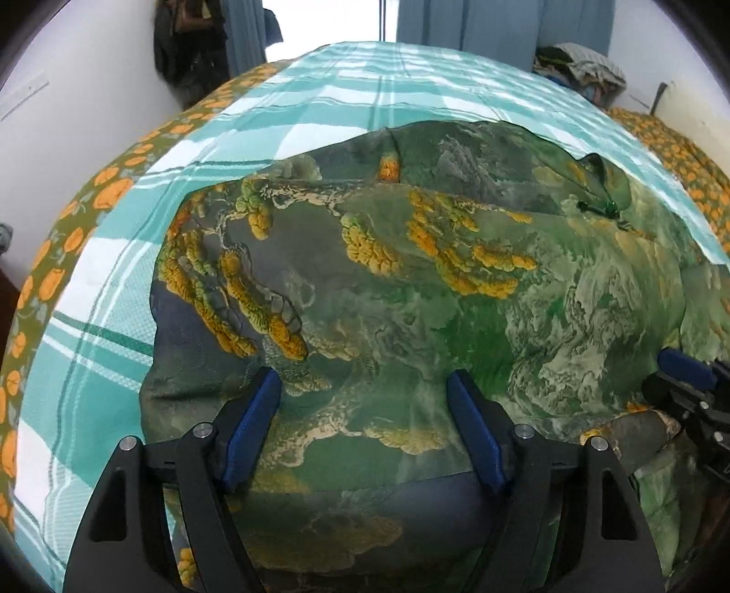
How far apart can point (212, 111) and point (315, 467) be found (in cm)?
44.5

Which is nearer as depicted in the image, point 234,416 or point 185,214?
point 234,416

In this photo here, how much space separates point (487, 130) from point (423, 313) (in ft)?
0.51

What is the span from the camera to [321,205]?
11.8cm

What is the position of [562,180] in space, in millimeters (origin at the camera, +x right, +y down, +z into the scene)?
(131, -82, 137)

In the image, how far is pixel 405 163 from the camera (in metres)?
0.14

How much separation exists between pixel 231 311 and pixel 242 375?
0.088 feet

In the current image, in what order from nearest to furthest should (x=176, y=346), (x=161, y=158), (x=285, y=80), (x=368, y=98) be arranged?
(x=176, y=346) → (x=161, y=158) → (x=368, y=98) → (x=285, y=80)

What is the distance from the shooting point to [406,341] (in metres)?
0.11

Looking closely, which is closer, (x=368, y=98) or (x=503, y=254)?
(x=503, y=254)

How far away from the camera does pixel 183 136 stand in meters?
0.24

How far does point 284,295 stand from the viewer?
110mm

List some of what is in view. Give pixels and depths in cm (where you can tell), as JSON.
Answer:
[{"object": "teal plaid sheet", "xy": [365, 105], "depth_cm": 26.3}, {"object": "large green garment", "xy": [410, 297], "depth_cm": 10.7}, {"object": "orange-flowered cover", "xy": [109, 192]}]

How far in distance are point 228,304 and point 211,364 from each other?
2.7 centimetres

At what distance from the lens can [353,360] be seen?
0.11m

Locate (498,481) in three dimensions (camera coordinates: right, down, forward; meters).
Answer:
(0.039, 0.051, 0.063)

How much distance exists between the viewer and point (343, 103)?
0.27 m

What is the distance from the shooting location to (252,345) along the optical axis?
10.6 cm
